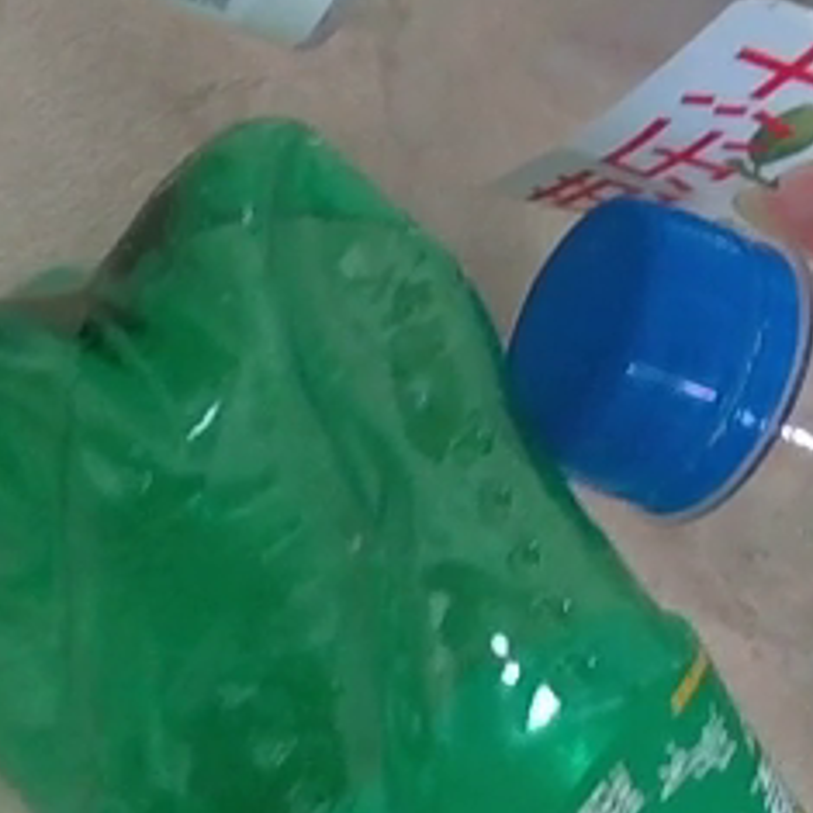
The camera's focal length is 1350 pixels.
Query: Suppose the image were accidentally flipped horizontally. Would the green bottle at 209,527 then show up to the right or left of the blue cap at 662,337?
Result: Right.
Query: Does the blue cap at 662,337 come after or before the image centre in a right-to-left scan?
Result: Before.
Query: Suppose the green bottle at 209,527 gets nudged to the left in the picture; would it end up more centred?
Result: No.
